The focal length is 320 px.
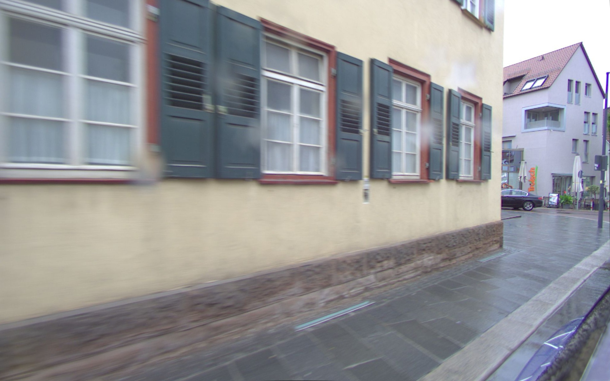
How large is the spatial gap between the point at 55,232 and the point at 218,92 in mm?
1584

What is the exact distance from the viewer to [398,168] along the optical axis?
4910 mm

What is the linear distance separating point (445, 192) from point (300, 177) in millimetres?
3237

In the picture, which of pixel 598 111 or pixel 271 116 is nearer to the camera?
pixel 271 116

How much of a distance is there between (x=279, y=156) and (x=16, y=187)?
2.18 meters

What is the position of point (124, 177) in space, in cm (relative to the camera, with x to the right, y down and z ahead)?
(-135, -7, 242)

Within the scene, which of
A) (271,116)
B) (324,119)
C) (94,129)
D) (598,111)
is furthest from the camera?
(598,111)

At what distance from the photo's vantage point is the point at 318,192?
360 centimetres

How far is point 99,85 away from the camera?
2.41 m

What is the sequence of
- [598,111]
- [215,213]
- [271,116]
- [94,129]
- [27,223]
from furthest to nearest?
[598,111] → [271,116] → [215,213] → [94,129] → [27,223]

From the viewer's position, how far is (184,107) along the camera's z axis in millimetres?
2571

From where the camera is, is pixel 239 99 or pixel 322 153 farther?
pixel 322 153

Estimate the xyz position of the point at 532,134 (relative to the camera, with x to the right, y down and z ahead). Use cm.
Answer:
(2369, -515, 3230)

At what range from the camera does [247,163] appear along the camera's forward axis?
3.00 metres

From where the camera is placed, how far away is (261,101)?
3.07 m

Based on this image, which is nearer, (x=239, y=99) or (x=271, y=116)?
(x=239, y=99)

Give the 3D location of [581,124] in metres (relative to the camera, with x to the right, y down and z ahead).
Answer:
(28.94, -6.23, 32.55)

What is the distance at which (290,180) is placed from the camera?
338cm

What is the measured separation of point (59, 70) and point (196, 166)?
1109mm

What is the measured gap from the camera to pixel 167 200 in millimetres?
2573

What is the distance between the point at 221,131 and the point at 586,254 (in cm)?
818

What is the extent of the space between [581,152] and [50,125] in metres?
43.7

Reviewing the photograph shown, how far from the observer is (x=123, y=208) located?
2.38 metres
